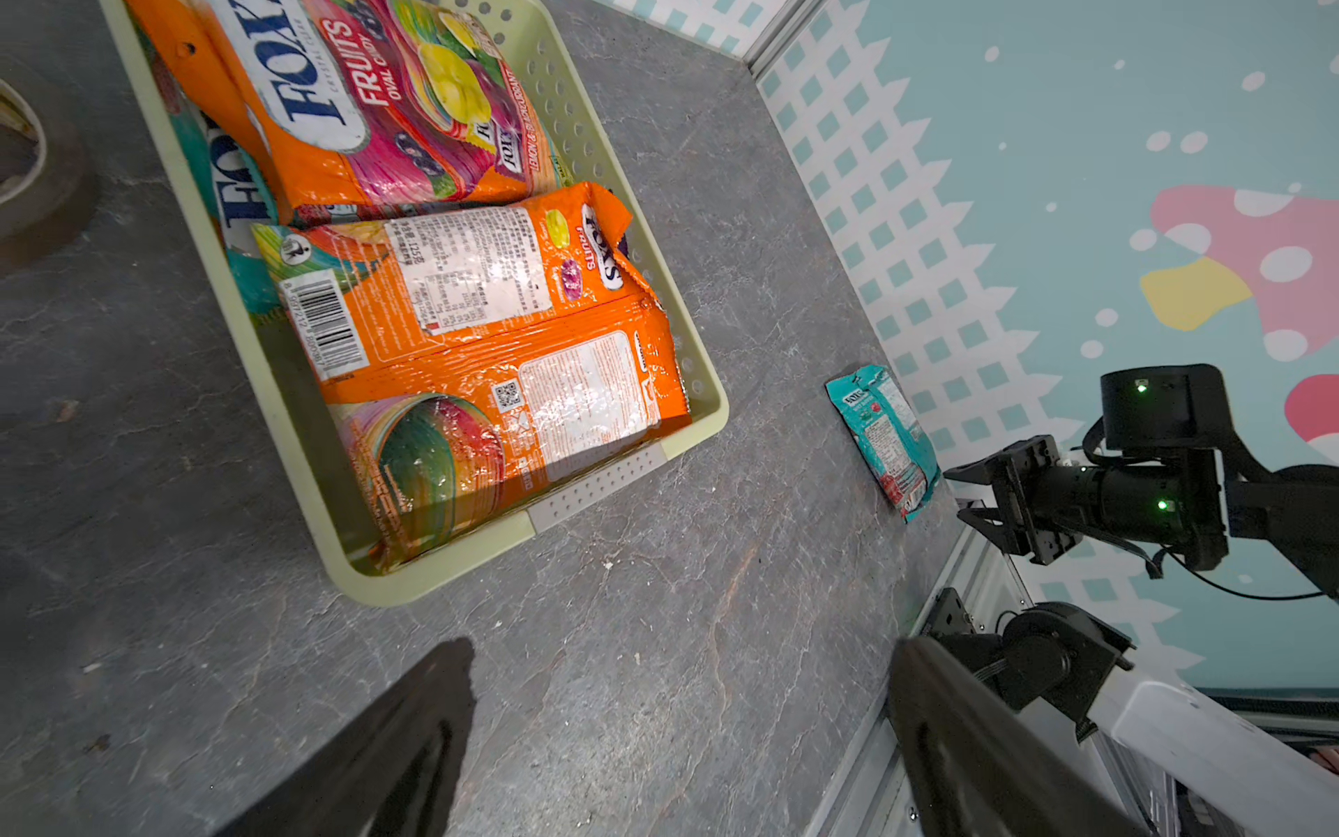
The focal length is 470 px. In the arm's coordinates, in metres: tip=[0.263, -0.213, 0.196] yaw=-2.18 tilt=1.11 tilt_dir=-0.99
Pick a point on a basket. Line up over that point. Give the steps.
Basket: pixel (523, 521)
Spot straight below the gripper: (445, 678)
Error right in the image: about -0.002 m
Error up in the image: about 0.052 m
Image right, in the arm's axes = (cos(yaw), sin(yaw)) = (cos(-2.18), sin(-2.18)) = (-0.572, -0.820)
Image up, in the arm's axes = (-sin(yaw), cos(yaw)) = (0.820, -0.572)
Move = error right * image right + error up * image up = -0.002 * (-0.572, -0.820) + 0.052 * (0.820, -0.572) = (0.044, -0.028) m
Goal = tip + move = (0.263, -0.213) + (0.044, -0.028) = (0.307, -0.241) m
Length of the move = sqrt(0.044^2 + (-0.028)^2) = 0.052 m
Already lined up (within 0.02 m)? 0.052 >= 0.02, so no
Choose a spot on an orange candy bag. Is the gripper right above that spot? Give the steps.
Orange candy bag: pixel (369, 97)
Spot straight below the gripper: (445, 678)
Error right in the image: about -0.104 m
Error up in the image: about 0.217 m
Image right, in the arm's axes = (cos(yaw), sin(yaw)) = (cos(-2.18), sin(-2.18)) = (-0.572, -0.820)
Image up, in the arm's axes = (-sin(yaw), cos(yaw)) = (0.820, -0.572)
Move = error right * image right + error up * image up = -0.104 * (-0.572, -0.820) + 0.217 * (0.820, -0.572) = (0.237, -0.039) m
Goal = tip + move = (0.263, -0.213) + (0.237, -0.039) = (0.500, -0.252) m
Length of the move = sqrt(0.237^2 + (-0.039)^2) = 0.240 m
Lined up (within 0.02 m)? 0.240 >= 0.02, so no
